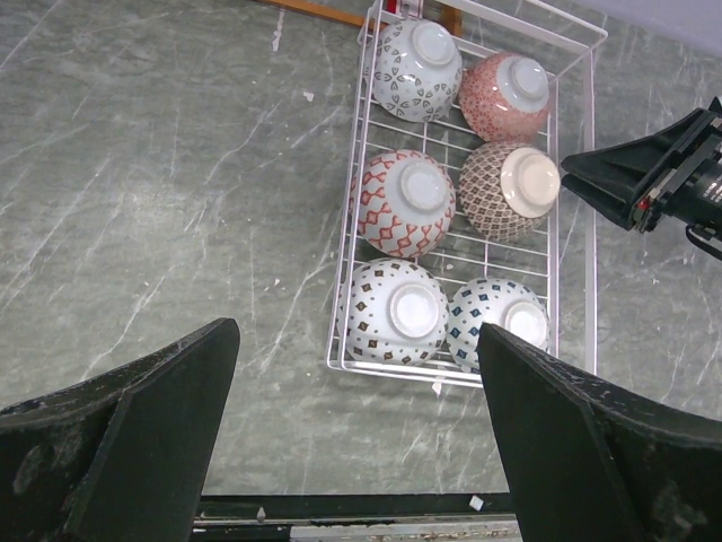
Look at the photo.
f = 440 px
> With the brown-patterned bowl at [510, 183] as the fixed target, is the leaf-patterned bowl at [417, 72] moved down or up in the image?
Down.
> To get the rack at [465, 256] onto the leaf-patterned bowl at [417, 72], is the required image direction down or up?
Up.
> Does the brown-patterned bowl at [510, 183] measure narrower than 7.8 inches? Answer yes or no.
Yes.
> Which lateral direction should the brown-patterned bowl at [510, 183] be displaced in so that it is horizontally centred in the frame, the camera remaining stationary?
Left.
